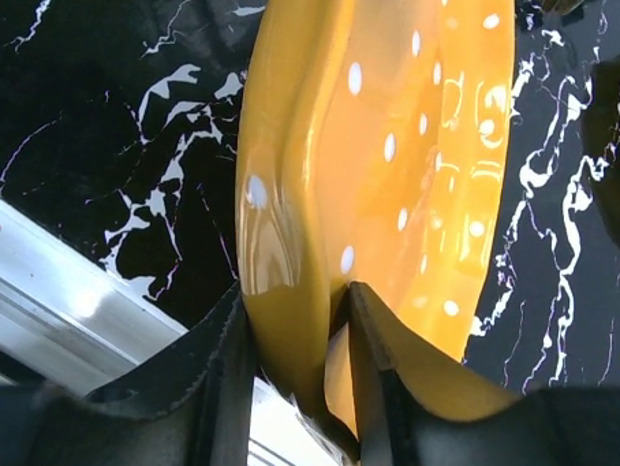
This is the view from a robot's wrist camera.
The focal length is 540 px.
> depth from camera for point 418,79
[A] 66 millimetres
[B] 180 millimetres
[C] 109 millimetres
[D] 298 millimetres
B
> How far into the scene is point 287,381, counting from the camera?
[A] 115 millimetres
[B] 219 millimetres
[C] 60 millimetres
A
> From where this photo was taken, how far away is point 71,130?
[A] 263 millimetres
[B] 179 millimetres
B
> Tell which is farther away: point 137,250 or point 523,309.
[A] point 137,250
[B] point 523,309
B
